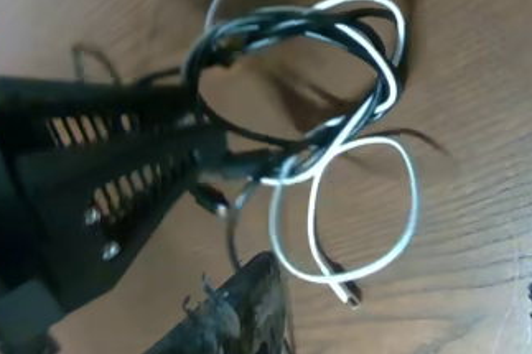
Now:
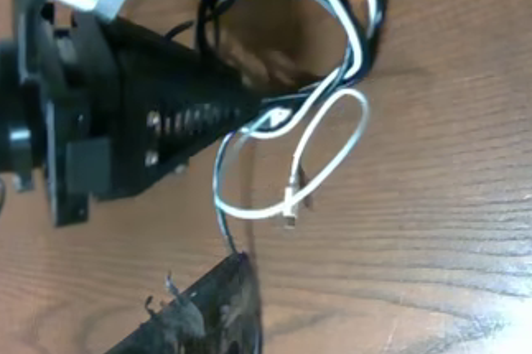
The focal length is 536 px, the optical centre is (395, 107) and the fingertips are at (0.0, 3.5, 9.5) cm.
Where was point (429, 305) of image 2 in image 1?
[414, 315]
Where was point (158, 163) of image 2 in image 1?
[121, 250]
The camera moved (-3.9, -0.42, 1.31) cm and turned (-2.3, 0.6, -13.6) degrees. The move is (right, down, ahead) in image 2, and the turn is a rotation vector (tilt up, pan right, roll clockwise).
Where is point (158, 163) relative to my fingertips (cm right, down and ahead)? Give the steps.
Same point in image 1: (121, 250)
Lens distortion: small
With the camera's turn undone = (121, 250) rotated by (2.3, -0.6, 13.6) degrees = (93, 159)
Shift in x = 93 - 158 = -65 px
Pixels from centre = 93 - 395 = -302 px
Depth = (focal length · move right - pixels from centre · move ahead) / shift = (536 · (-3.9) - (-302) · 1.31) / (-65) = (-2090.4 - (-395.62)) / (-65) = -1694.78 / (-65) = 26.1 cm
Right of the camera = (x - centre x) · depth / focal length = (158 - 395) · 26.1 / 536 = -11.5 cm
Down from the camera = (y - centre y) · depth / focal length = (163 - 107) · 26.1 / 536 = 2.7 cm
From the fingertips = (right, down, depth) - fingertips = (-11.5, 2.7, 26.1) - (0.0, 3.5, 9.5) = (-11.5, -0.8, 16.6) cm
Between the fingers? no
